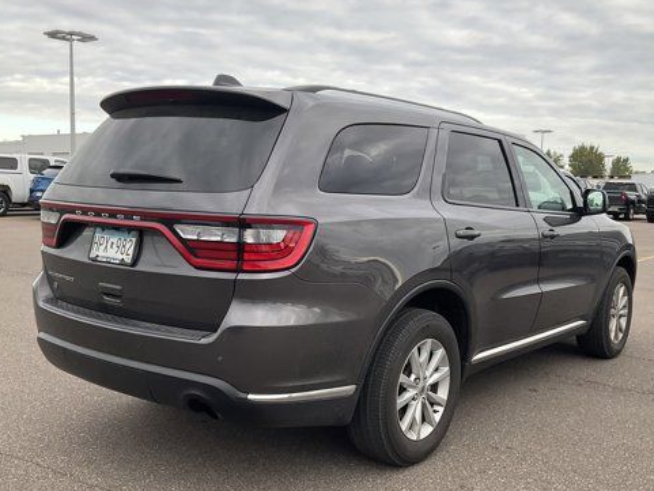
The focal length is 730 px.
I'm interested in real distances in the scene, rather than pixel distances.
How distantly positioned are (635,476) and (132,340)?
2.51 meters

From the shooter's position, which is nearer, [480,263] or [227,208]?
[227,208]

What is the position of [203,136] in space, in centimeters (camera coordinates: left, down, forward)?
(55, -48, 330)

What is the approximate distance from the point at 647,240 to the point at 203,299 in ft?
64.9

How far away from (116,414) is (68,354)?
93 centimetres

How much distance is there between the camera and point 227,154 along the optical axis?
3194 millimetres

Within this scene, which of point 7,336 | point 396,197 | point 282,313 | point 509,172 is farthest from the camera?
point 7,336

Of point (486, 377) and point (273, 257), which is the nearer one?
point (273, 257)

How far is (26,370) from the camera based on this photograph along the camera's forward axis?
5.24 metres

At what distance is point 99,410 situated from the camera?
4.40 metres

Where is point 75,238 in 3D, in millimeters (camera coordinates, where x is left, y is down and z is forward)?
(1228, -31, 3610)

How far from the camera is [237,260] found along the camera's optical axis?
9.72ft

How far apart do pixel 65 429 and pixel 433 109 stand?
2.77m

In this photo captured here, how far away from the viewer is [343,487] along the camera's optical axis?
3.36 m

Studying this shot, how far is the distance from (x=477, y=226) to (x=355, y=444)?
138 centimetres

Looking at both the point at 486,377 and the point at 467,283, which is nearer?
the point at 467,283

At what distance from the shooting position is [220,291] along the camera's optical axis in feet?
9.76

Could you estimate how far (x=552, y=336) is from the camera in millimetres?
4975

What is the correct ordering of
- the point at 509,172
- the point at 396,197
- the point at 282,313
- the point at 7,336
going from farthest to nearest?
the point at 7,336 → the point at 509,172 → the point at 396,197 → the point at 282,313

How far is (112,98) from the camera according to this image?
12.2ft

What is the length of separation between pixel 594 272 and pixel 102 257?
366 centimetres

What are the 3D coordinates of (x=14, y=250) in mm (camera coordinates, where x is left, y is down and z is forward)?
(5456, 102, 12931)

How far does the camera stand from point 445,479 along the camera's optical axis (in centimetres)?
347
